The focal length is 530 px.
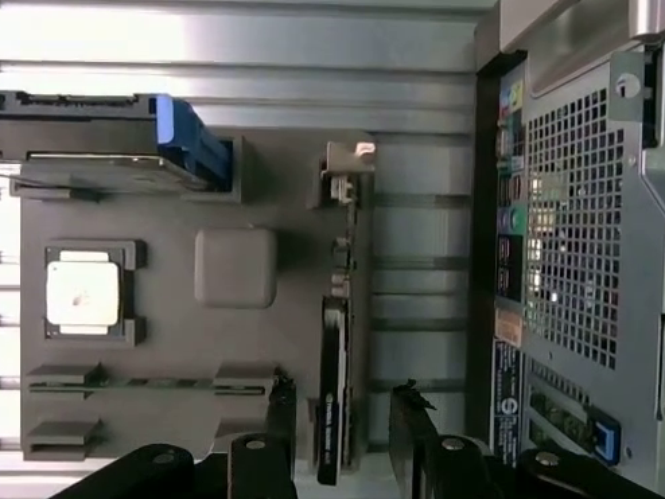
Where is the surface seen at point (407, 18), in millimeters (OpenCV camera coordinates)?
(47, -147, 335)

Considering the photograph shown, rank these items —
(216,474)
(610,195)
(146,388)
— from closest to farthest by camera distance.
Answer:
(216,474), (610,195), (146,388)

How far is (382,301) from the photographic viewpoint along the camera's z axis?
34.3 centimetres

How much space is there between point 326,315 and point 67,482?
217mm

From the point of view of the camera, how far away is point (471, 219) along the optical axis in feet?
1.082

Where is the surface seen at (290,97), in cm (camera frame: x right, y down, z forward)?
(-2.7, -9.7, 33.4)

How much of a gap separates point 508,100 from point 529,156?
4.7cm

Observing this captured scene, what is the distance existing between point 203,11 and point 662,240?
286 mm

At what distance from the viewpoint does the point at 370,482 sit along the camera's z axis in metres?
0.346

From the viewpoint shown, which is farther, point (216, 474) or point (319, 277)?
point (319, 277)

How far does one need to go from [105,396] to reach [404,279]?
0.663 feet

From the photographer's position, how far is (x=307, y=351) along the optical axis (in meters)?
0.337

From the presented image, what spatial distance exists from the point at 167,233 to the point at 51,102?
156 mm

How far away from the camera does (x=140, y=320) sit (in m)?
0.325

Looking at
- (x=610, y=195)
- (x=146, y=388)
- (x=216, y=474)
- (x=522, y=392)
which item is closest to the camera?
(x=216, y=474)

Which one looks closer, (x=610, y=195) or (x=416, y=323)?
(x=610, y=195)

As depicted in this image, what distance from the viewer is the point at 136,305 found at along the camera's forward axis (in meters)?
0.328

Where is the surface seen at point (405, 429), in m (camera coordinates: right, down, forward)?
(0.017, 0.042, 0.124)

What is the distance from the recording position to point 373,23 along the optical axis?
33.4cm

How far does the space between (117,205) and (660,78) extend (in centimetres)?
28.6

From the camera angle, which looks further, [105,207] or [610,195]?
[105,207]

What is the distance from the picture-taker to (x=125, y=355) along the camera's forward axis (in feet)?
1.077

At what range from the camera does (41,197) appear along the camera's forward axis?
0.292 m
